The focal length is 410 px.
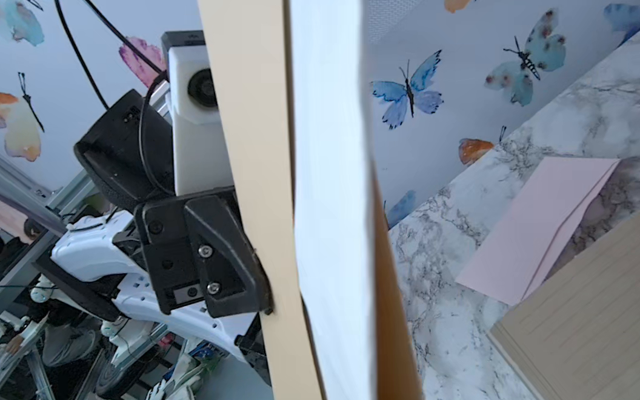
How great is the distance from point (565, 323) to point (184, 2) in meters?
0.639

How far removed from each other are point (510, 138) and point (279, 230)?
0.609 m

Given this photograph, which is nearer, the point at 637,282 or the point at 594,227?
the point at 637,282

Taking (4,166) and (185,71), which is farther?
(4,166)

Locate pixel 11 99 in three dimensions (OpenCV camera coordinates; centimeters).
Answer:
(-44.9, -13.2, 67.0)

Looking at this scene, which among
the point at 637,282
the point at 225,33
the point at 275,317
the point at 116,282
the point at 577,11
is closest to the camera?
the point at 225,33

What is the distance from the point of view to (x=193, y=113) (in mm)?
210

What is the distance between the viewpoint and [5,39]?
648 mm

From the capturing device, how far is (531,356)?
0.329m

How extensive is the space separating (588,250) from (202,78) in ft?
1.068

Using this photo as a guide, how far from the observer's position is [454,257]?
55.7 cm

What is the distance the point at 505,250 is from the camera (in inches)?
19.75

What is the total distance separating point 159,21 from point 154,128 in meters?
0.453

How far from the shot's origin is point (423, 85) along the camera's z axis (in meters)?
0.719

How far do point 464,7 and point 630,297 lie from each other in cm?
51.2

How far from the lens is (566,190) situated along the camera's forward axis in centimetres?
49.7

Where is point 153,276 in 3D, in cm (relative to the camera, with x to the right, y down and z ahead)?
(-9.0, 4.0, 23.0)

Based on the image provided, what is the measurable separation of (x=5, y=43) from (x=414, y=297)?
2.189 ft

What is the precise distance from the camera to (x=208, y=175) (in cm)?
24.3

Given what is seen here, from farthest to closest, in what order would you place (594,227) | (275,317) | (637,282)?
1. (594,227)
2. (637,282)
3. (275,317)

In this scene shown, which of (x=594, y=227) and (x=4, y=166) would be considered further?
(x=4, y=166)

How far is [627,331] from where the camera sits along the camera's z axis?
31.5cm

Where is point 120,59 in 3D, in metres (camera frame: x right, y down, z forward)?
(-0.293, -0.191, 0.673)
